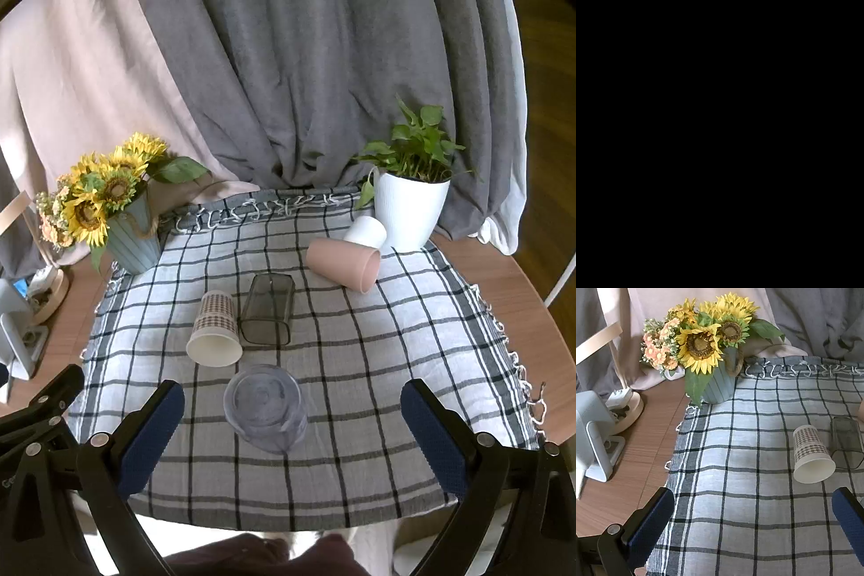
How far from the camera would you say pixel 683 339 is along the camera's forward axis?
0.316m

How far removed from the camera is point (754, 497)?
0.320 metres

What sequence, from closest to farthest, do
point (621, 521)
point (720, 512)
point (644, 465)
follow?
point (720, 512) → point (621, 521) → point (644, 465)

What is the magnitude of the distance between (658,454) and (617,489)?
137mm

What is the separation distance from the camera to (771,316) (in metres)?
0.509

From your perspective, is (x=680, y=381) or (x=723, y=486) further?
(x=680, y=381)

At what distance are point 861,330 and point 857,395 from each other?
0.191 m

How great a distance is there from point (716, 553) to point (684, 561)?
0.191 ft

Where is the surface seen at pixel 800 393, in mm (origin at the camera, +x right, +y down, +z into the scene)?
(215, -104, 480)

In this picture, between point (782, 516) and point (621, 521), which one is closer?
point (782, 516)

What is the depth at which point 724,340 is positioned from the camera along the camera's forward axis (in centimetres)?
32.2

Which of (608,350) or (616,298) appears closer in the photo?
(616,298)

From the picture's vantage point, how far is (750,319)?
346 mm

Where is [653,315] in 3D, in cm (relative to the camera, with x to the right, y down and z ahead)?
(-20.5, -32.7, 45.4)

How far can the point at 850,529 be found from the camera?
6.9 centimetres

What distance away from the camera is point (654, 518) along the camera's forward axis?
0.281 feet

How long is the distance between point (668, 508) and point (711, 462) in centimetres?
28.8

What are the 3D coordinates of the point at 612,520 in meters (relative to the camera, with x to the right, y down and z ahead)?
(-0.247, 0.188, 0.346)

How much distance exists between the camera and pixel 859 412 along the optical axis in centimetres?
35.8

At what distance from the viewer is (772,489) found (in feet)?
1.059

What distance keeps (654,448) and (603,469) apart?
14.3 centimetres

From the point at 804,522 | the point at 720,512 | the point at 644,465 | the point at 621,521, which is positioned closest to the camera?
the point at 804,522

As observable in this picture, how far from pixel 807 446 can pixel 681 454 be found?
0.264 meters
